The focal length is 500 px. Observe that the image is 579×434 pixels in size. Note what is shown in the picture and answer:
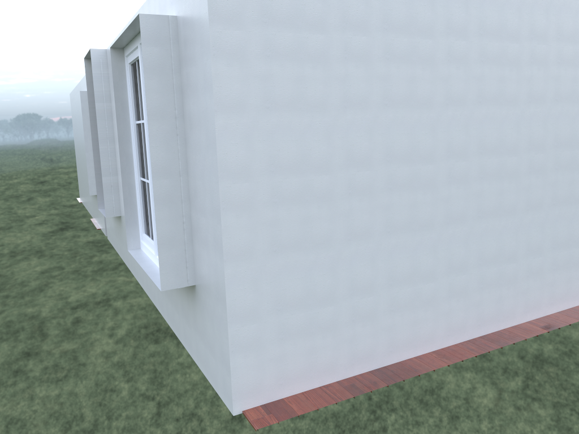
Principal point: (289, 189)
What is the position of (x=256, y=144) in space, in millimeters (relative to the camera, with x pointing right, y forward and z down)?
(-210, 3177, -283)

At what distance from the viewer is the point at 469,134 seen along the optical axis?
3998mm

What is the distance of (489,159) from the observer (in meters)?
4.13

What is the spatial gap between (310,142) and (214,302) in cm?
127

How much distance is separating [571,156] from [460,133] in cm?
140

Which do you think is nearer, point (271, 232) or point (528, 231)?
point (271, 232)

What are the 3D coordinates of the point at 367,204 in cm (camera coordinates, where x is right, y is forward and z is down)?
(57, 361, 11)

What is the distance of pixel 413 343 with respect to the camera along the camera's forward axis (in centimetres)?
394

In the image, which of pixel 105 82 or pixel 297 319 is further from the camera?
pixel 105 82

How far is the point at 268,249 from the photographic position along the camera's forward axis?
3287 mm

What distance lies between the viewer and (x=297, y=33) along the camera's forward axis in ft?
10.6

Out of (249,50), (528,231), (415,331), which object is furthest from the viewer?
(528,231)

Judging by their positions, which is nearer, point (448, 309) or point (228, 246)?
point (228, 246)

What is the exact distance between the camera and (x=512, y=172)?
427cm

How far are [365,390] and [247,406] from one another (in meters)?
0.83

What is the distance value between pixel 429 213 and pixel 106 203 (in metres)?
4.81

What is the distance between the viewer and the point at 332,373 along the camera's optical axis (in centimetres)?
361

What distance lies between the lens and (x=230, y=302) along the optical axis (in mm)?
3199

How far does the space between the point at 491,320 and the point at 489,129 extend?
1.64 metres

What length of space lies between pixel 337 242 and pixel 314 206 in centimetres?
33

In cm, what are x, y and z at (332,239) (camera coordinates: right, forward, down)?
(30, 351, 36)

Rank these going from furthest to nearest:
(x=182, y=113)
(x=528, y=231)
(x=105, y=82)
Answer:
(x=105, y=82) → (x=528, y=231) → (x=182, y=113)

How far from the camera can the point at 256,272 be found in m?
3.26
